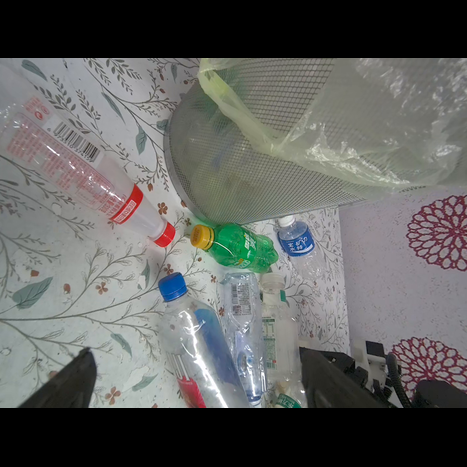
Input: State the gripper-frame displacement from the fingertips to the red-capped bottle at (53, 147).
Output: 12 cm to the left / 7 cm up / 12 cm forward
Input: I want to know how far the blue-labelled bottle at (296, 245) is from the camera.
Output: 45 cm
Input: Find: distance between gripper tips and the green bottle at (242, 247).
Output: 23 cm
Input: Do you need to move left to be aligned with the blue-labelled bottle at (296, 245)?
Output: no
